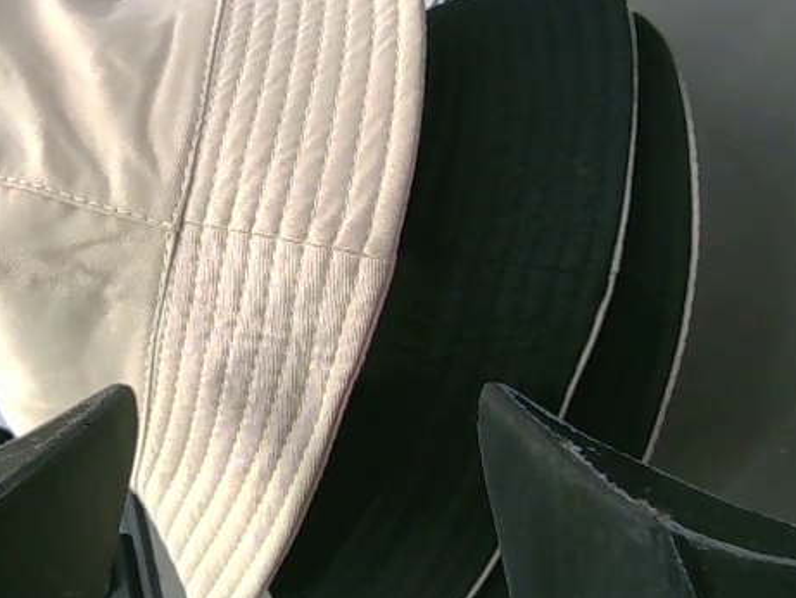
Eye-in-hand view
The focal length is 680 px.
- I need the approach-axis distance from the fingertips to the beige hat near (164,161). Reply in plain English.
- Ignoring sideways offset, the beige hat near (164,161) is ahead of the fingertips along the gripper's pointing direction by 6.1 centimetres.
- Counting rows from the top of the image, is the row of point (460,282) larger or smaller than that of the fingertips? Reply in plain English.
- The row number is smaller for point (460,282).
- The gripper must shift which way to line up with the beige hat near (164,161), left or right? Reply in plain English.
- To bring the tool in line with the beige hat near (164,161), nudge it left.
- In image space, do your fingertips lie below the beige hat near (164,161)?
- Yes.
